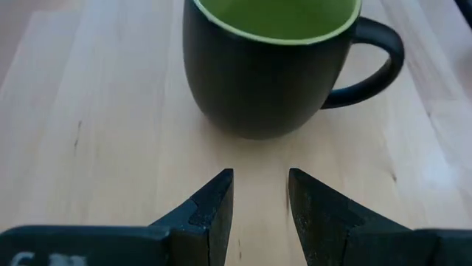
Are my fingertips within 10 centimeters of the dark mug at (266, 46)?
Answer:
yes
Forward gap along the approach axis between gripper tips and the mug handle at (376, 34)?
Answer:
The axial distance from the jaws to the mug handle at (376, 34) is 41 millimeters.
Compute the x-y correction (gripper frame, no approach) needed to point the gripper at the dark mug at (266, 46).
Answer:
Aligning the claw with the dark mug at (266, 46) in the gripper's frame takes 2 millimeters to the right and 56 millimeters up.
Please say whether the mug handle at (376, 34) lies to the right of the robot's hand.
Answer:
yes
